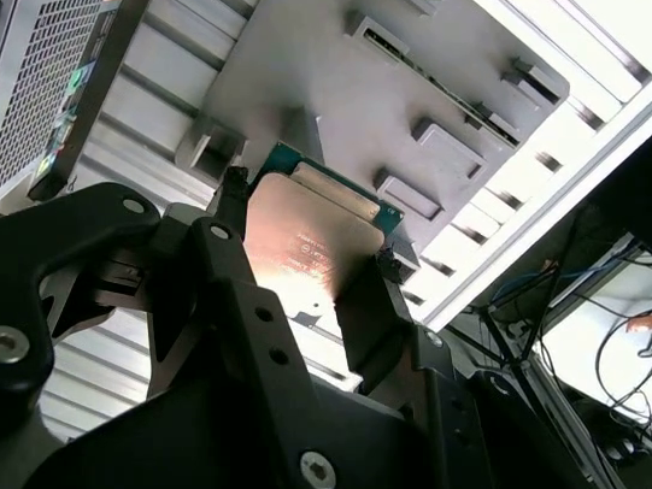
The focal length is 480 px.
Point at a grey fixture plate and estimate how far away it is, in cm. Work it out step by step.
Pixel: (294, 59)
Endpoints: (251, 20), (503, 160)
Span in the image = √((503 - 251)² + (160 - 20)²) = 288 px
True span ≈ 21.4 cm
Distance from the camera = focal length × true span / span in the image = 480 × 21.4 / 288 = 35.7 cm
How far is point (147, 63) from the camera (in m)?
0.340
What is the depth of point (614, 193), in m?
1.141
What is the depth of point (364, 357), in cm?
13.1
